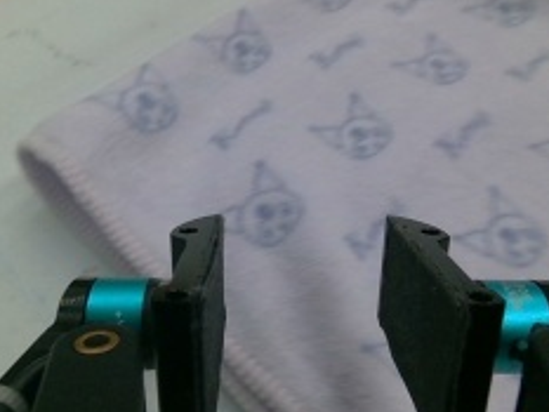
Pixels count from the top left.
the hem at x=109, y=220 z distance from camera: 16.3 cm.
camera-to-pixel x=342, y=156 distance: 18.9 cm.
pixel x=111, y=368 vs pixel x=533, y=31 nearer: Pixel x=111, y=368.
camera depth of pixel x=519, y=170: 19.1 cm.
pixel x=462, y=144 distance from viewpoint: 19.6 cm.
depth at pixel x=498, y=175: 18.9 cm.
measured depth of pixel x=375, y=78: 21.4 cm.
